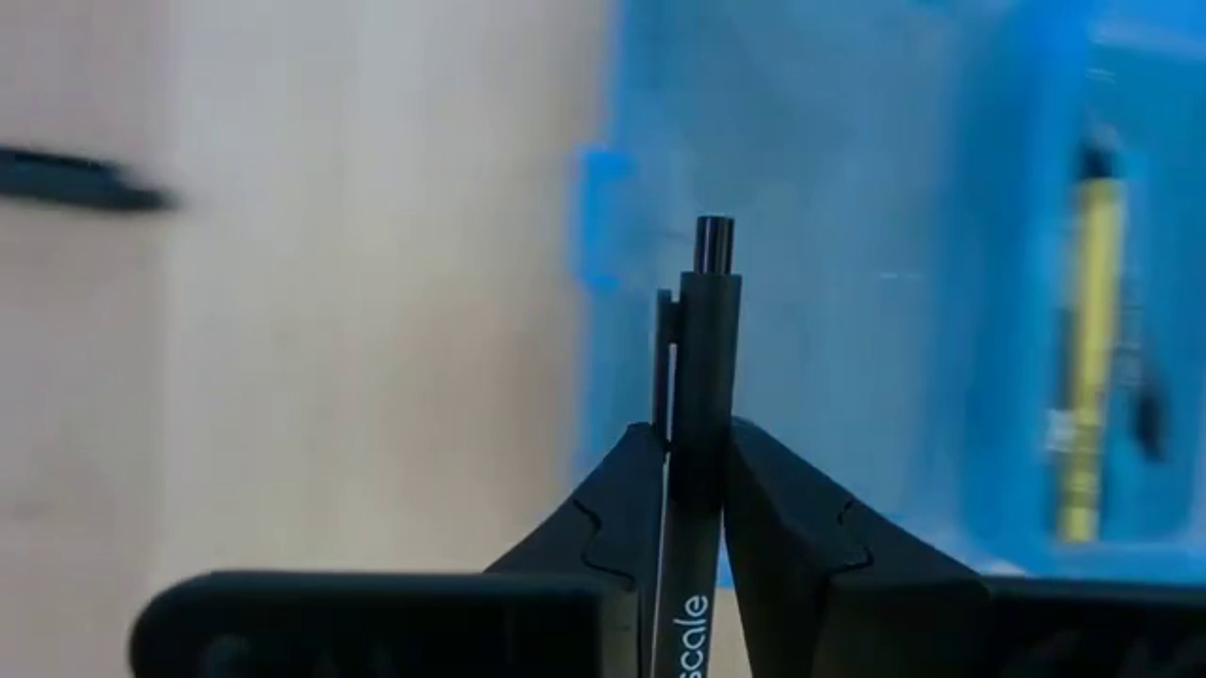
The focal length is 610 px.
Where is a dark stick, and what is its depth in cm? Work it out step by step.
Position in the image: (76, 179)
Endpoints: (84, 207), (91, 158)
Size in pixels = √((91 - 84)² + (207 - 158)²) = 49 px
True size ≈ 1.3 cm
Depth = focal length × true size / size in pixels = 610 × 1.3 / 49 = 16.2 cm
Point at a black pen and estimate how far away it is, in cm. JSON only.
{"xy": [696, 434], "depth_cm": 9.2}
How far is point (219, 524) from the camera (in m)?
0.172
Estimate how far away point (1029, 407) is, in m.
0.211
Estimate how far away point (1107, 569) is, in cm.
24.4
